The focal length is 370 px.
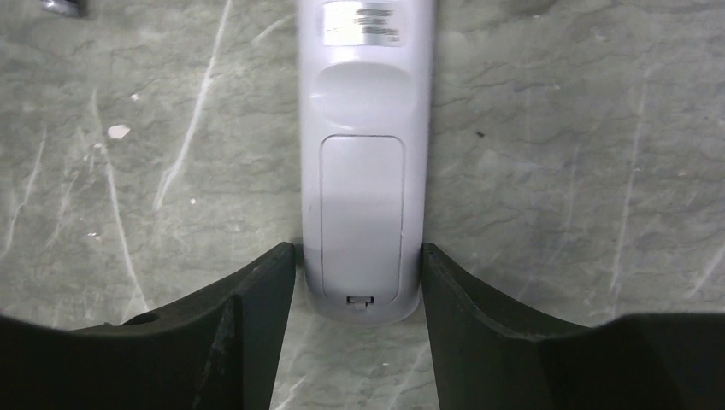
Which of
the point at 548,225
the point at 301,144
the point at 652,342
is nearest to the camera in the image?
the point at 652,342

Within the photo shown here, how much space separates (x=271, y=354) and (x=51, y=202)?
0.380 feet

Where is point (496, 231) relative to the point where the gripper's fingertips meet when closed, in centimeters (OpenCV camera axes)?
(5.7, -0.7, 0.1)

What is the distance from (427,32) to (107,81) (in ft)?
0.390

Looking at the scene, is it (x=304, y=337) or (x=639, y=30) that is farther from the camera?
(x=304, y=337)

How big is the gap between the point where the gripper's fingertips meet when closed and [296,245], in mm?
25

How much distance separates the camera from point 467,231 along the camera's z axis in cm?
15.1

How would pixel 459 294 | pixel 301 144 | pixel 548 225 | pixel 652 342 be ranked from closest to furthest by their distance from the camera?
1. pixel 652 342
2. pixel 459 294
3. pixel 301 144
4. pixel 548 225

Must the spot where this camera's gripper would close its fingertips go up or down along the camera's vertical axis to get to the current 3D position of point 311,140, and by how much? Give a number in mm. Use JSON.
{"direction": "up", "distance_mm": 40}

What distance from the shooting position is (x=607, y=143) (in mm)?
141

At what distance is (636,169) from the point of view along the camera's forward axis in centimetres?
14.4

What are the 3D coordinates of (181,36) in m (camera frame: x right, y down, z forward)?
(-0.068, -0.061, 0.133)

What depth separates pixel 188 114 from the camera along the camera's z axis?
0.140m

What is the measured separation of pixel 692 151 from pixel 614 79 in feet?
0.143

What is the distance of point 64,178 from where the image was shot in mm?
147

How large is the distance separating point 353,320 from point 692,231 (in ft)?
0.466

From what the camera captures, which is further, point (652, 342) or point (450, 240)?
point (450, 240)

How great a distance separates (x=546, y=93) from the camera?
0.449 ft

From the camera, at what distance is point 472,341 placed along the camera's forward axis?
7.1cm

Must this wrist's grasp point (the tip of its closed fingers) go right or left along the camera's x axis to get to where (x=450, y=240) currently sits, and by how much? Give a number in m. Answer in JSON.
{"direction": "right", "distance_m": 0.039}

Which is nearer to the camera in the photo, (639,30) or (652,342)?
(652,342)

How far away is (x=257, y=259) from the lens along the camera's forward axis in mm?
120

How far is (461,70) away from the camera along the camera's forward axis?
0.135 metres

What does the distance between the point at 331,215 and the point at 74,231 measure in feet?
0.367

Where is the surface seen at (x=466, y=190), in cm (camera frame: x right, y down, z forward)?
(3.8, -0.5, 14.6)

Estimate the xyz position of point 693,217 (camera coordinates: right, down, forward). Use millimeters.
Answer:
(131, 6, 148)
